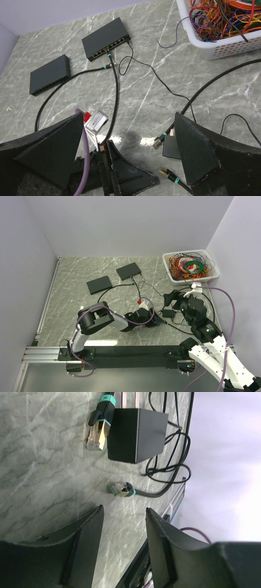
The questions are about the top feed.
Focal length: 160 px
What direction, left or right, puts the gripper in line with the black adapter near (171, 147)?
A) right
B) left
A
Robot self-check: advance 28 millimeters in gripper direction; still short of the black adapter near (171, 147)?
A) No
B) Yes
B
